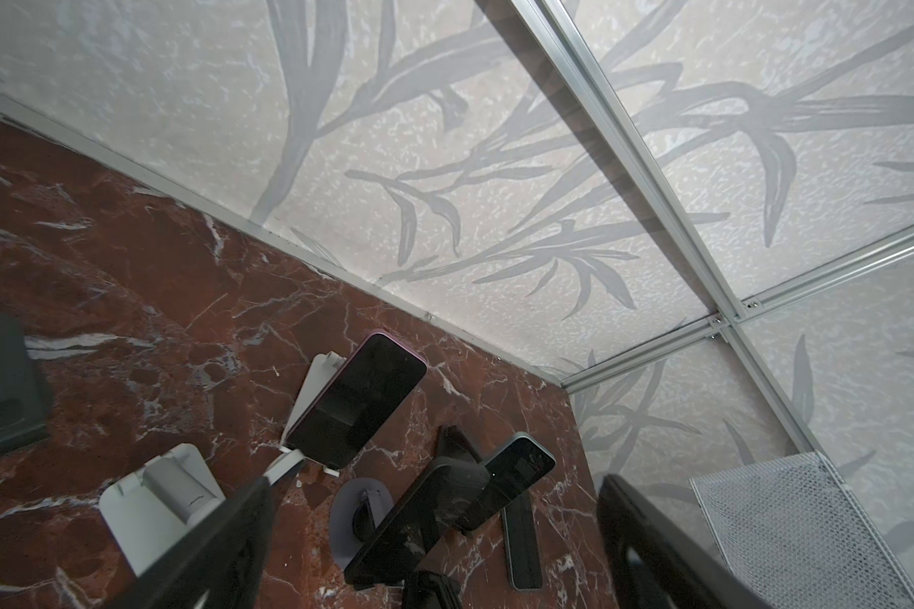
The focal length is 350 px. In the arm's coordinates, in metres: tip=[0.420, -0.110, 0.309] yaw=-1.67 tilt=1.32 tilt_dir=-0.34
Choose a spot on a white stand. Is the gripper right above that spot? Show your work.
White stand: pixel (322, 368)
Where the gripper would land: (154, 601)
Offset right in the picture ~ 0.075 m
Offset up in the picture ~ 0.206 m
Picture right, in the arm's axes = (cos(yaw), sin(yaw)) = (cos(-1.67), sin(-1.67)) = (-0.099, -0.995)
Picture up, in the arm's axes = (-sin(yaw), cos(yaw)) = (0.995, -0.099)
Move = offset right * picture right + offset up * picture up = 0.075 * (-0.099, -0.995) + 0.206 * (0.995, -0.099) = (0.198, -0.095) m
Goal = tip + move = (0.420, -0.110) + (0.198, -0.095) = (0.618, -0.205) m
Length of the move = sqrt(0.198**2 + (-0.095)**2) = 0.220 m
Lined up (within 0.02 m)? 0.220 >= 0.02, so no
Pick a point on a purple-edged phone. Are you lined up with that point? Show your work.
Purple-edged phone: pixel (381, 372)
Where the gripper would land: (154, 601)
Offset right in the picture ~ 0.087 m
Offset up in the picture ~ 0.153 m
Picture right, in the arm's axes = (cos(yaw), sin(yaw)) = (cos(-1.67), sin(-1.67)) = (-0.099, -0.995)
Picture up, in the arm's axes = (-sin(yaw), cos(yaw)) = (0.995, -0.099)
Move = offset right * picture right + offset up * picture up = 0.087 * (-0.099, -0.995) + 0.153 * (0.995, -0.099) = (0.144, -0.102) m
Goal = tip + move = (0.420, -0.110) + (0.144, -0.102) = (0.564, -0.212) m
Length of the move = sqrt(0.144**2 + (-0.102)**2) = 0.176 m
Lined up (within 0.02 m)? 0.176 >= 0.02, so no
